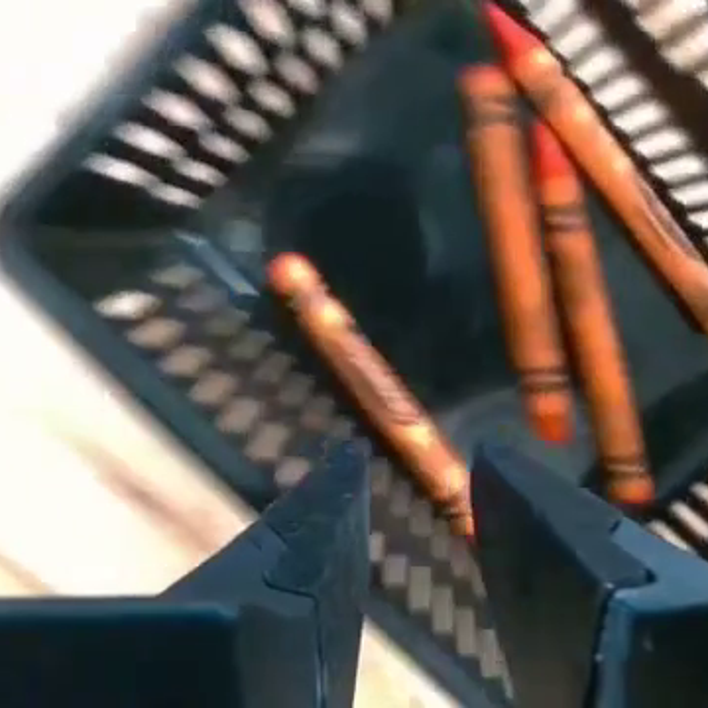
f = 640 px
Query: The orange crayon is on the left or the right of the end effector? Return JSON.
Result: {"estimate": "left"}
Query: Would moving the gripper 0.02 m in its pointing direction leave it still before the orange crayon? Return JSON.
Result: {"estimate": true}
